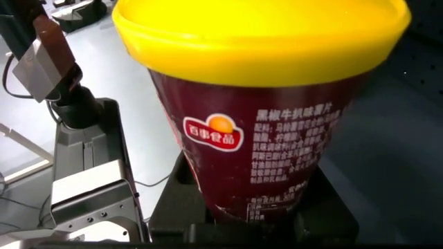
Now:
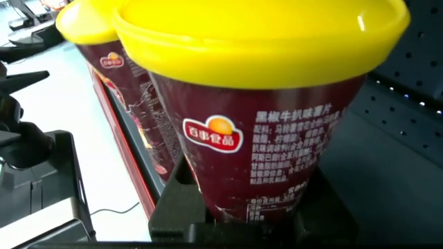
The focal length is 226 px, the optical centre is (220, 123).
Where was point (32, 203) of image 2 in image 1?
[84, 160]
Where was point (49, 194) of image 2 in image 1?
[99, 155]
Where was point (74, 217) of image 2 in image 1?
[121, 177]
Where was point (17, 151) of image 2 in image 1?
[72, 112]
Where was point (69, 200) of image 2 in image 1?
[117, 161]
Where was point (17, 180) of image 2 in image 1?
[71, 140]
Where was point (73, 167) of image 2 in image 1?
[119, 133]
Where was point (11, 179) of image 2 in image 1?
[66, 138]
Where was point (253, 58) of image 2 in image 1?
moved
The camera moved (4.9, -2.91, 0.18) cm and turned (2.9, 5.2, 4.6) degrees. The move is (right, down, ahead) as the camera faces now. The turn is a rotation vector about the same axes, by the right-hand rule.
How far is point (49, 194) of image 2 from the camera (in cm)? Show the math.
Same point in image 1: (99, 155)
Lens distortion: small
Without the rotation = (99, 155) rotated by (-2.9, -5.2, -4.6) degrees = (74, 180)
Disparity in x = 74 - 49 = 25 px
Pixels from centre = 74 - 220 = -146 px
Depth = (focal length × move right - pixels from centre × move ahead) / disparity = (226 × 4.9 - (-146) × 0.18) / 25 = (1107.4 - (-26.28)) / 25 = 1133.68 / 25 = 45.3 cm
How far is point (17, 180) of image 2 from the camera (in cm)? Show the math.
Same point in image 1: (71, 140)
Lens distortion: small
Without the rotation = (71, 140) rotated by (-2.9, -5.2, -4.6) degrees = (41, 167)
Disparity in x = 41 - 17 = 24 px
Pixels from centre = 41 - 220 = -179 px
Depth = (focal length × move right - pixels from centre × move ahead) / disparity = (226 × 4.9 - (-179) × 0.18) / 24 = (1107.4 - (-32.22)) / 24 = 1139.62 / 24 = 47.5 cm
